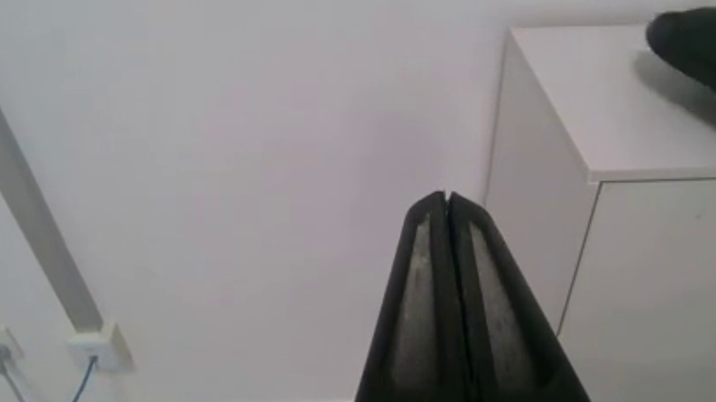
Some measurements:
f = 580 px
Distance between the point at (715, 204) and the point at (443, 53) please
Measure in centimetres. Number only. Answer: 37.3
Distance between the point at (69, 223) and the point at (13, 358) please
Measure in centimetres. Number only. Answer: 37.8
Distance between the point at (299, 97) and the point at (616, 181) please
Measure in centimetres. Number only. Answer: 43.1
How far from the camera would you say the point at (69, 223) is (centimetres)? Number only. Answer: 86.3
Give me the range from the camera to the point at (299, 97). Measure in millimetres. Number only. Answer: 747
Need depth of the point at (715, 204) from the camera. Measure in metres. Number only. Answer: 0.447
